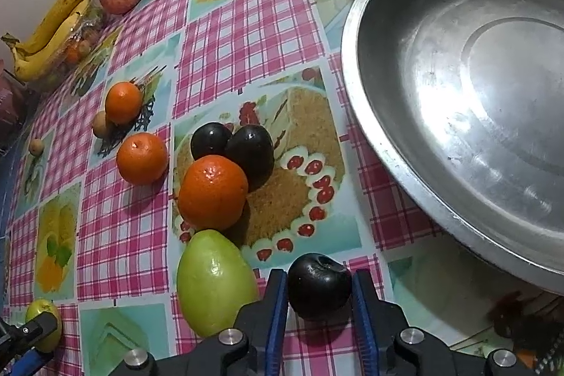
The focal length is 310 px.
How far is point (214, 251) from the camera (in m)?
0.130
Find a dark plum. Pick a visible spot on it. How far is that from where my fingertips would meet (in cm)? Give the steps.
Where the fingertips would meet: at (318, 284), depth ~ 12.9 cm
Dark plum: at (319, 285), depth ~ 11.7 cm
Forward = object depth - fingertip depth = 11.7 - 12.9 = -1.2 cm
Right of the fingertips ~ 0.0 cm
Down from the fingertips ~ -0.3 cm
Total distance = sqrt(forward**2 + right**2 + down**2) = sqrt((-1.2)**2 + 0.0**2 + (-0.3)**2) = 1.2 cm
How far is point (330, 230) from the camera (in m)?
0.147
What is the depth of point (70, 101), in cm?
30.6
